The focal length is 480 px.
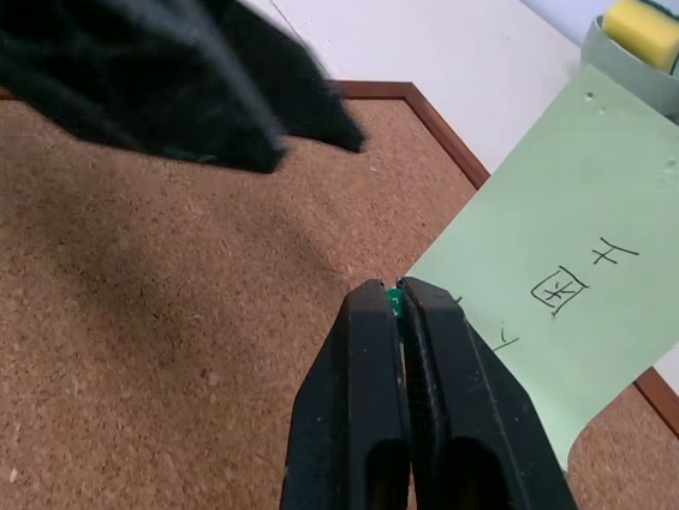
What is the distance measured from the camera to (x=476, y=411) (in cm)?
6.2

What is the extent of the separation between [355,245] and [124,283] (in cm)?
10.0

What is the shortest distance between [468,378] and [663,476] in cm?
18.5

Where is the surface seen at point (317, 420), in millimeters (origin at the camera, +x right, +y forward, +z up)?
(-3, 63, -22)

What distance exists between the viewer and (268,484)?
145 millimetres

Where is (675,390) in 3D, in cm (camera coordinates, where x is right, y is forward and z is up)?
(17.4, 24.0, -7.0)

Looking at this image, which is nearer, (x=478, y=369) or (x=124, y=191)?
(x=478, y=369)

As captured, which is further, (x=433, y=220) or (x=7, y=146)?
(x=433, y=220)

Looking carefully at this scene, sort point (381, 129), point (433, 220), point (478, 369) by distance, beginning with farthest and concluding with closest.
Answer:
point (381, 129)
point (433, 220)
point (478, 369)

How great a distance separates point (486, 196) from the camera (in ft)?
0.442

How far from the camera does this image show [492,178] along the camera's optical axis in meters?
0.135

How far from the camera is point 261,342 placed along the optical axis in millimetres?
175

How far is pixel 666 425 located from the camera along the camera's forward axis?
0.211 m

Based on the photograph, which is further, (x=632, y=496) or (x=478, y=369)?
(x=632, y=496)

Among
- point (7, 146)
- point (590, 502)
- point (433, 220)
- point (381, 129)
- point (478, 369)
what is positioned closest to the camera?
point (478, 369)

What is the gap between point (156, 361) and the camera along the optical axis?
0.159 meters

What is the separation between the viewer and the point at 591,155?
0.123 meters

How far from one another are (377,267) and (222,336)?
78 millimetres

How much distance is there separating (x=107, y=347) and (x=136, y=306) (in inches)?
0.71

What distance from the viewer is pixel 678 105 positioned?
0.452 metres

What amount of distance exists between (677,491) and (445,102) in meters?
0.286

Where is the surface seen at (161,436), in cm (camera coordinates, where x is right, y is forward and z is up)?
(-5.4, 14.4, -5.5)

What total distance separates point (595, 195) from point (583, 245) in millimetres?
15
